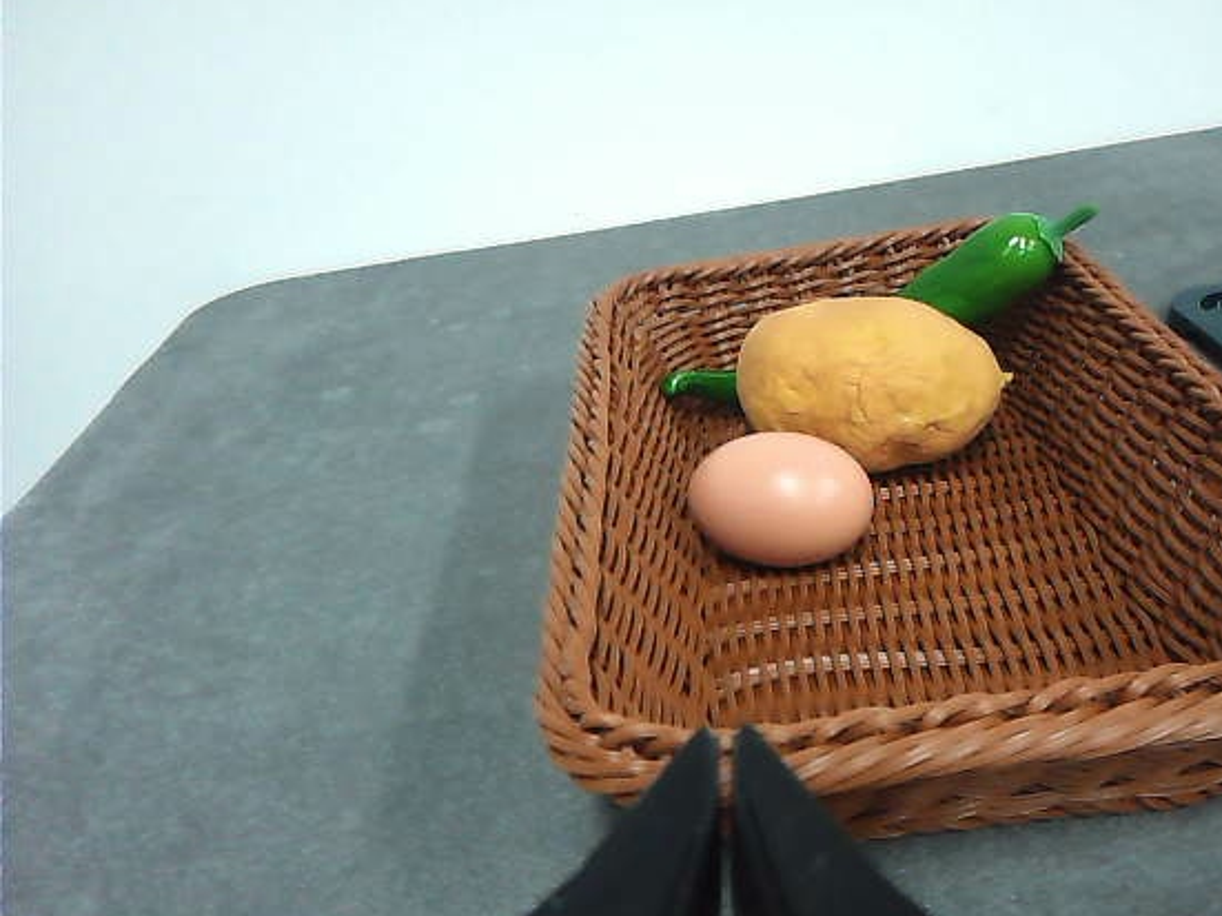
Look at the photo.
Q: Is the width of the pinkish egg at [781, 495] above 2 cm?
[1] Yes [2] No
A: [1] Yes
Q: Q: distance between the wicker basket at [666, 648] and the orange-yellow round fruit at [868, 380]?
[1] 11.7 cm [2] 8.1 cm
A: [1] 11.7 cm
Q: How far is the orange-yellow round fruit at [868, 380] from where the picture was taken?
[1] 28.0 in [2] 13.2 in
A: [2] 13.2 in
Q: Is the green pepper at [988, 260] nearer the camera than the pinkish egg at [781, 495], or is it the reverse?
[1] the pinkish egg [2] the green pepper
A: [1] the pinkish egg
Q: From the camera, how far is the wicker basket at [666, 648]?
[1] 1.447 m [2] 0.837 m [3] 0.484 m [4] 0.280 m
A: [4] 0.280 m
